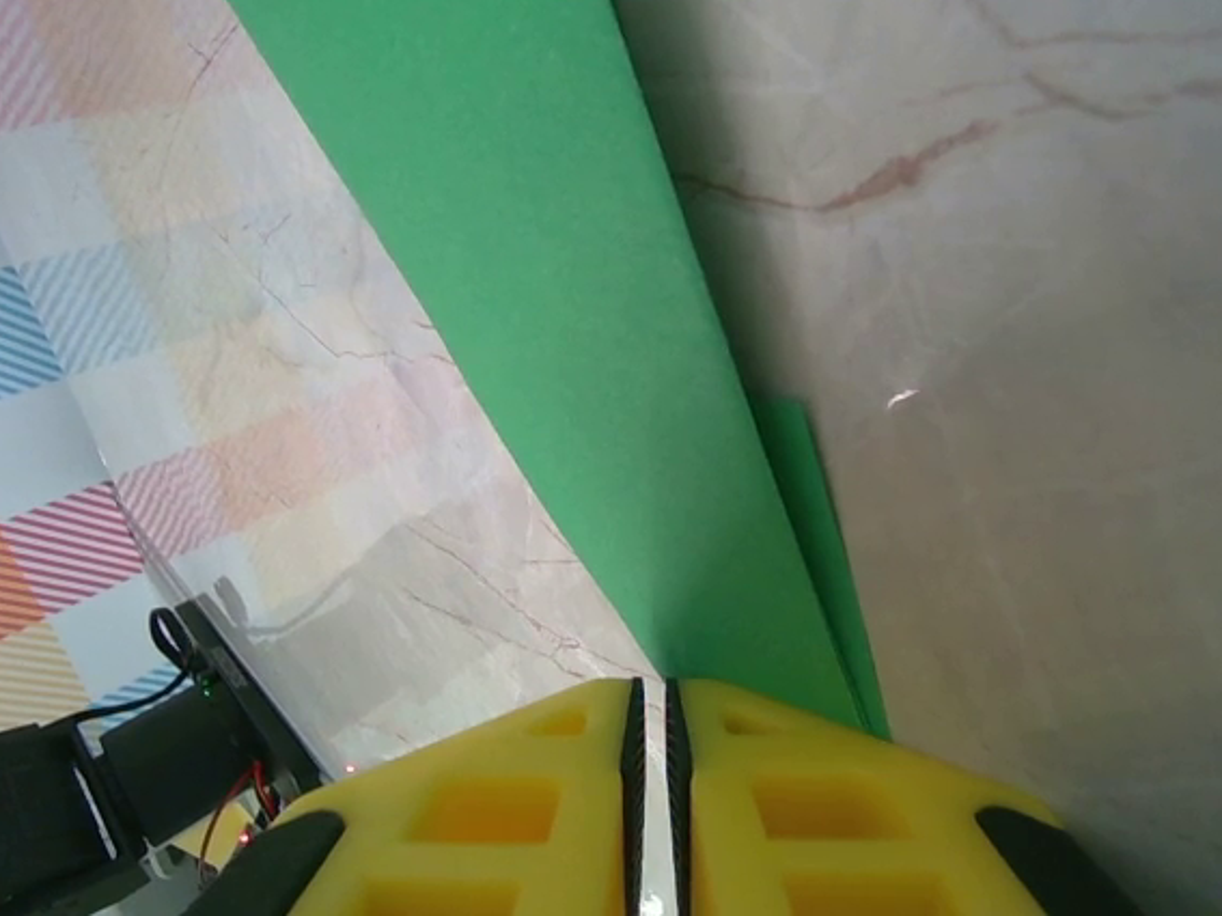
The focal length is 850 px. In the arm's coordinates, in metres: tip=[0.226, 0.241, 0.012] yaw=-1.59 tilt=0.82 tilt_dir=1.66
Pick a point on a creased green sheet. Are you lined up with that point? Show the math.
Creased green sheet: pixel (429, 20)
Where the gripper would land, going straight down: (690, 694)
Gap right in the image ≈ -0.029 m
Gap up in the image ≈ 0.068 m
Image right, in the arm's axes = (cos(yaw), sin(yaw)) = (cos(-1.59), sin(-1.59)) = (-0.019, -1.000)
Image up, in the arm's axes = (-sin(yaw), cos(yaw)) = (1.000, -0.019)
Move = gap right × image right + gap up × image up = -0.029 × (-0.019, -1.000) + 0.068 × (1.000, -0.019) = (0.069, 0.028) m
New position = tip + move = (0.226, 0.241) + (0.069, 0.028) = (0.295, 0.269) m
Distance to move = √(0.069² + 0.028²) = 0.074 m
Lined up (within 0.02 m)? 0.074 ≥ 0.02, so no
